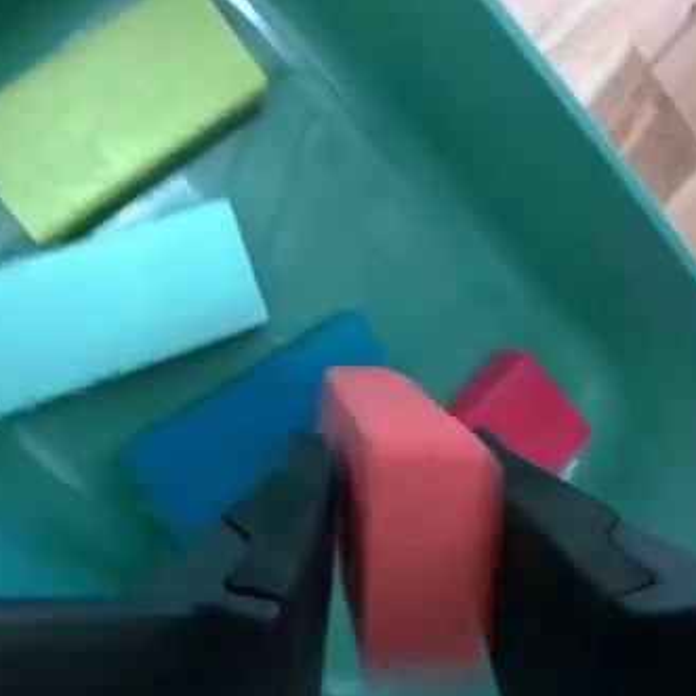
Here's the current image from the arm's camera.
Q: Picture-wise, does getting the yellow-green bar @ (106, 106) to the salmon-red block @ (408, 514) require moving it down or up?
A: Down
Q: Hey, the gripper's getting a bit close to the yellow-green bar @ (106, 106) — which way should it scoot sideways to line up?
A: Left
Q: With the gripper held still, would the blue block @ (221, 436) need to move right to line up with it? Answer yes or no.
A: Yes
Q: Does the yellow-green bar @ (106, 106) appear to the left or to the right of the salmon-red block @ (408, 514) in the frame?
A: Left
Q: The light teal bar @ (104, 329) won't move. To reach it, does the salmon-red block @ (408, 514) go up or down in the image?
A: Up
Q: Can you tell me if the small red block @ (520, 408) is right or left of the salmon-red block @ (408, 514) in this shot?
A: Right
